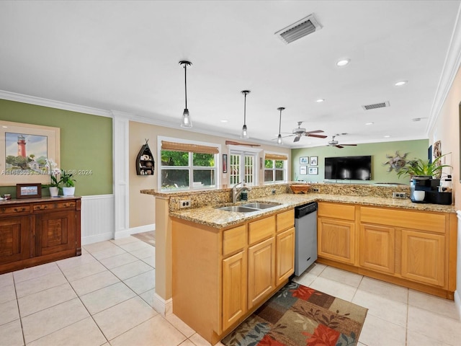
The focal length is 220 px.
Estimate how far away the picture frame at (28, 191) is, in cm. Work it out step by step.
Endpoints: (16, 191), (41, 190)
True span ≈ 35.5 cm
Span in pixels = √((41 - 16)² + (191 - 190)²) = 25 px
Distance from the camera = focal length · true span / span in pixels = 220 · 35.5 / 25 = 312.4 cm
